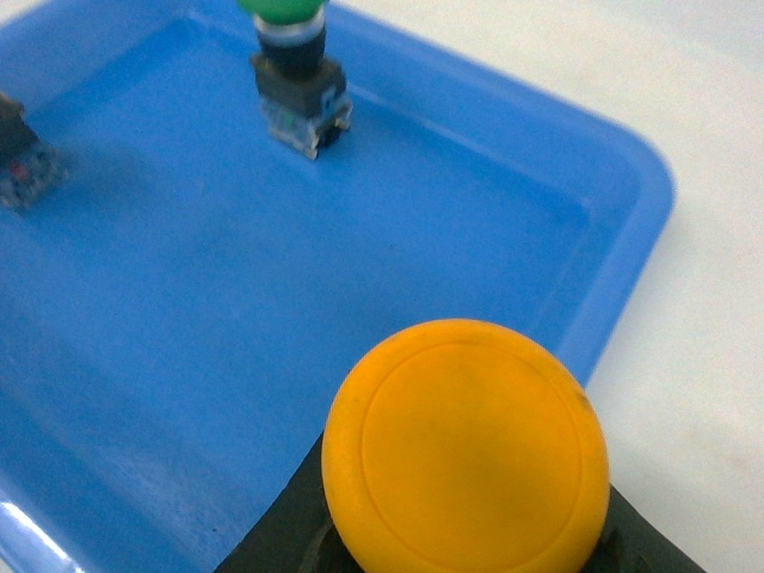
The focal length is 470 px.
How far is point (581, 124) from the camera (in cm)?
21.0
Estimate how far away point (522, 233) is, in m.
0.217
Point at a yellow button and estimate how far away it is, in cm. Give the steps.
Location: (466, 460)
Opposite edges: (324, 446), (604, 446)
Span in pixels = 604 - 324 = 280 px
True span ≈ 4.0 cm
Depth = focal length * true span / span in pixels = 470 * 4.0 / 280 = 6.7 cm
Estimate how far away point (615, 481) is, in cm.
16.8
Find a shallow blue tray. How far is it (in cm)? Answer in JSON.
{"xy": [197, 287], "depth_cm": 20.4}
